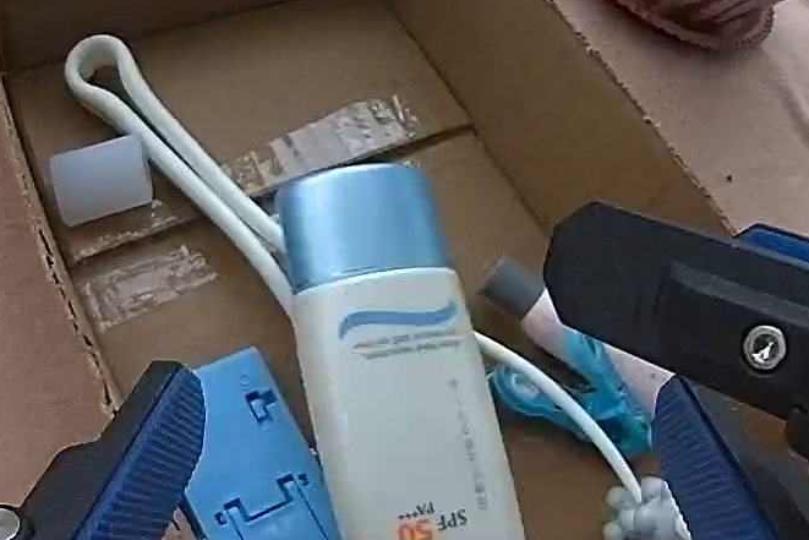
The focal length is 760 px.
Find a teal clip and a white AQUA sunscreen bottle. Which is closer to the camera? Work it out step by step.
Teal clip: at (615, 399), depth ≈ 21.5 cm
White AQUA sunscreen bottle: at (413, 436), depth ≈ 16.2 cm
Depths: 16.2 < 21.5
Closer: white AQUA sunscreen bottle
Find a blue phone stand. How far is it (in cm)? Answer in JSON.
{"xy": [267, 511], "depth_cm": 17.8}
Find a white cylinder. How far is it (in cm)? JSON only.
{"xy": [99, 181], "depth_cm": 20.7}
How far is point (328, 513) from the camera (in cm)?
18.2
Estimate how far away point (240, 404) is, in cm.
19.1
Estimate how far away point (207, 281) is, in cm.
21.8
